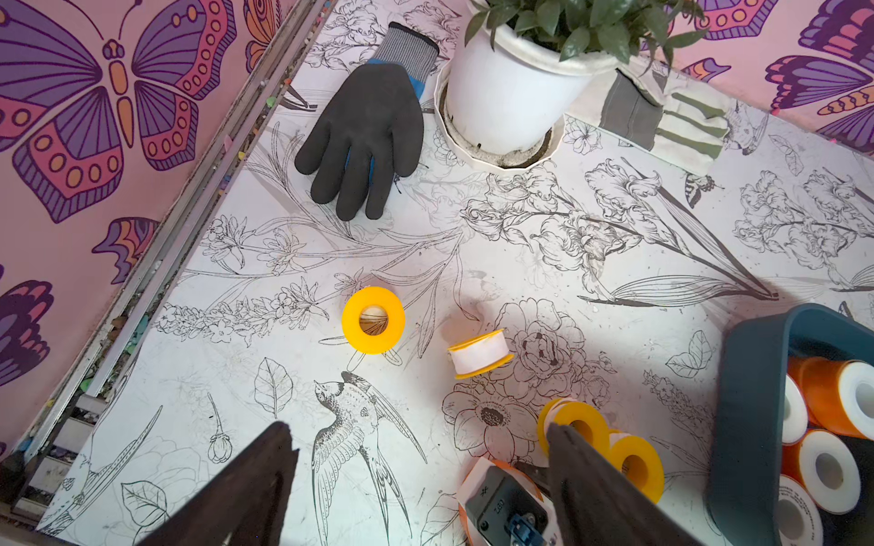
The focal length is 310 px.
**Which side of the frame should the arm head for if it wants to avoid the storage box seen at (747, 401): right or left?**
left

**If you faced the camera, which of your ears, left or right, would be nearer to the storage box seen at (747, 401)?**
left

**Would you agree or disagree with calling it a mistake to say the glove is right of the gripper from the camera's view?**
agree

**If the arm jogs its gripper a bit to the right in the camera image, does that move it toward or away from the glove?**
away from

